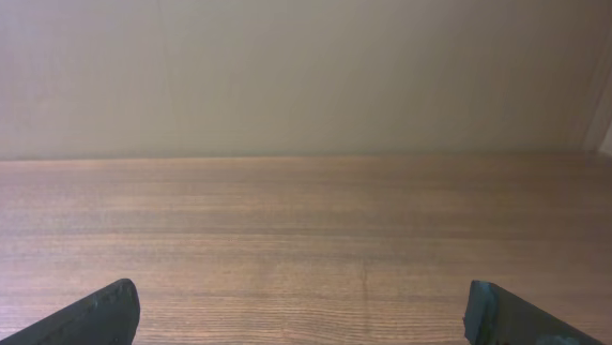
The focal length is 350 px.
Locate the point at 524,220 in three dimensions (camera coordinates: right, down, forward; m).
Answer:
(0.276, 0.060, 0.432)

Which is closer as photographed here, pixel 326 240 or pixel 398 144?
pixel 326 240

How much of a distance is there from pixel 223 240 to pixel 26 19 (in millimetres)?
484

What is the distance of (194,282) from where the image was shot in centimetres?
35.1

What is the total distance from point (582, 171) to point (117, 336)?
676mm

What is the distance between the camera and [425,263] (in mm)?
369

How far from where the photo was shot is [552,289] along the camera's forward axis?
1.085ft

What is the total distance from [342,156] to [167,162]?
1.019 ft

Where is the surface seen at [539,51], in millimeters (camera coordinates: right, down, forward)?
(378, -194, 551)

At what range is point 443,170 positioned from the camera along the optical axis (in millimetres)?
559

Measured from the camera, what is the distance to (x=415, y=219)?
0.443 metres

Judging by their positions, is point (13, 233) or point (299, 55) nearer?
point (13, 233)

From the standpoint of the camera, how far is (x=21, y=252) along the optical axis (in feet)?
1.311

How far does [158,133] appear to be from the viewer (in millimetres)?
623

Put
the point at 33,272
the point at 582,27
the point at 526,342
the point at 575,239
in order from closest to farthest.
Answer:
the point at 526,342
the point at 33,272
the point at 575,239
the point at 582,27

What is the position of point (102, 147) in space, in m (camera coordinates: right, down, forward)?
(-0.375, -0.046, 0.637)

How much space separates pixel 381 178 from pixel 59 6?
564 mm

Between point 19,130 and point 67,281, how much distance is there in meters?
0.423

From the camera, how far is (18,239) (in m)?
0.423

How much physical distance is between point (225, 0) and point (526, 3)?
46.0 centimetres

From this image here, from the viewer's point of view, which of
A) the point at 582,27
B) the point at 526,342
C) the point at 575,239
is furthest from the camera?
the point at 582,27

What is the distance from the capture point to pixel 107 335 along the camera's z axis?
8.1cm

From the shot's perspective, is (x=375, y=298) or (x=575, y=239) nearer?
(x=375, y=298)
